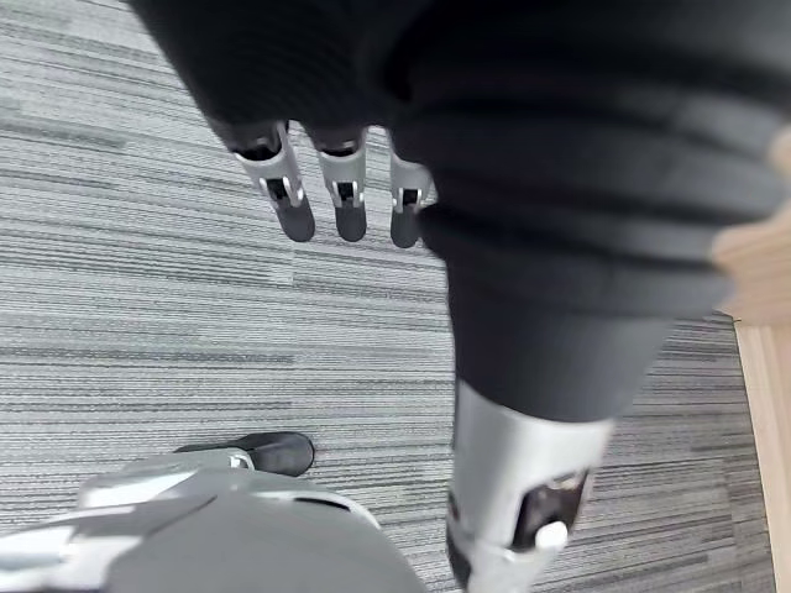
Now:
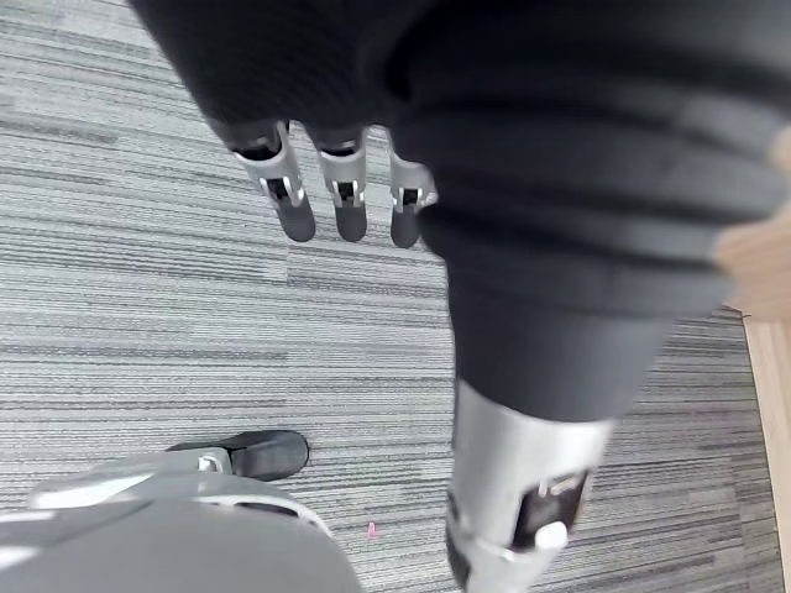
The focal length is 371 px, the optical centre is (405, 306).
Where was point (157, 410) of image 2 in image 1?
[165, 412]
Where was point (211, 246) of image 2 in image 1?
[218, 250]
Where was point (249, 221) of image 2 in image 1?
[255, 226]
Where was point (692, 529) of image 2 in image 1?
[686, 529]
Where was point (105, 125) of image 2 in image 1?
[113, 130]
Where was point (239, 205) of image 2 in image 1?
[245, 210]
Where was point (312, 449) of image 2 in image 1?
[317, 450]
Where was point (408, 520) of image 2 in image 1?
[411, 521]
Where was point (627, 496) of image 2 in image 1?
[623, 496]
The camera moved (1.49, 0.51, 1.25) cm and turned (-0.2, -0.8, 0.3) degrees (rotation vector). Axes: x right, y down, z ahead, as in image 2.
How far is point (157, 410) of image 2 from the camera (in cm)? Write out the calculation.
In image 1: (165, 412)
Lens distortion: small
Without the rotation = (165, 412) rotated by (0.2, 0.8, -0.3) degrees = (173, 411)
Parallax in x = 173 - 157 = 16 px
Pixels from centre = 173 - 405 = -232 px
Depth = (focal length * move right - pixels from centre * move ahead) / parallax = (371 * 1.49 - (-232) * 1.25) / 16 = (552.79 - (-290)) / 16 = 842.79 / 16 = 52.7 cm
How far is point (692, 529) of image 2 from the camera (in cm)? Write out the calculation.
In image 1: (686, 529)
Lens distortion: small
Without the rotation = (686, 529) rotated by (0.2, 0.8, -0.3) degrees = (695, 528)
Parallax in x = 695 - 692 = 3 px, too small to triangulate
Depth by eye: about 76.1 cm
